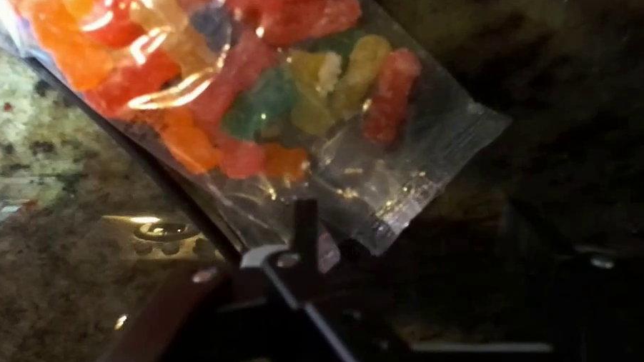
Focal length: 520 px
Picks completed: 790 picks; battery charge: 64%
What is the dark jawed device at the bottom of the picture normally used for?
It is a gripper, used for grasping and picking things up.
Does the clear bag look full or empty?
It has plenty of colourful pieces in it, with some empty space towards its sealed end.
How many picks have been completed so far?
790 picks
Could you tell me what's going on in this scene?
A clear plastic bag of colourful, gummy-looking sweets lies on a shiny, speckled stone-like surface. Dark gripper parts reach in from the bottom of the view, close to the sealed end of the bag. The right side of the picture is quite dark.
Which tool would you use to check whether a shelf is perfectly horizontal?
A spirit level
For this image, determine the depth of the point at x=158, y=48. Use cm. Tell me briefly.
I'd estimate 14.5cm.
